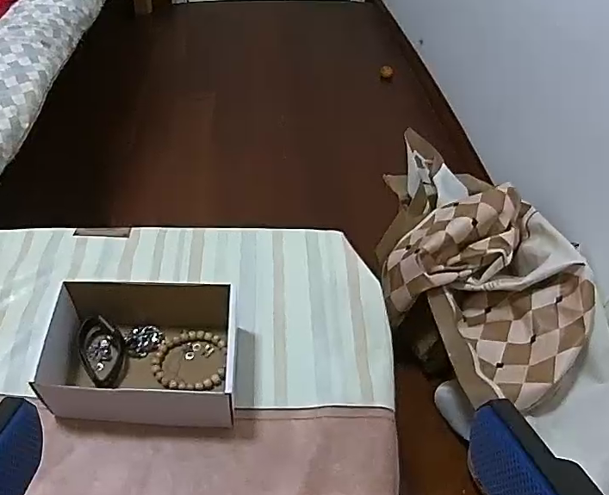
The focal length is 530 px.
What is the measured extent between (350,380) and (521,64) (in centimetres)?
94.7

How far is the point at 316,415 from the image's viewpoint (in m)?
0.488

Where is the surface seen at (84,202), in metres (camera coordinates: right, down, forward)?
(-0.577, -0.120, 1.317)

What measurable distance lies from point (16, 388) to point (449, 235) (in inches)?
27.47

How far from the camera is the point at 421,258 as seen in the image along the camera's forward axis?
0.882 metres

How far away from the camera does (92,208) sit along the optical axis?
51.27 inches

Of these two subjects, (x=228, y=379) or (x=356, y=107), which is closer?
(x=228, y=379)

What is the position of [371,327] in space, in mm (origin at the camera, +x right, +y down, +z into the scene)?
(73, 86, 565)

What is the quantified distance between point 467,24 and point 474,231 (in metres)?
0.821

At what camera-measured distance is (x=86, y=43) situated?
78.04 inches

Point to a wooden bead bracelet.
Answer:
(190, 356)

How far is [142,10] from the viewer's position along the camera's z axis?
219.5 cm

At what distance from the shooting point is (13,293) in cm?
55.6

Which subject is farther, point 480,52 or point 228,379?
point 480,52

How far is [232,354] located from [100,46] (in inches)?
76.27

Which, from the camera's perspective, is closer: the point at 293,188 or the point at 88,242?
the point at 88,242

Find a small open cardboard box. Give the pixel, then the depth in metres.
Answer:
[134, 405], 0.435 metres

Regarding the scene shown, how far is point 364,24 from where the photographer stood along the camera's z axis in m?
2.214

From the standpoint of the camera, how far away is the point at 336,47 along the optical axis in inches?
79.67
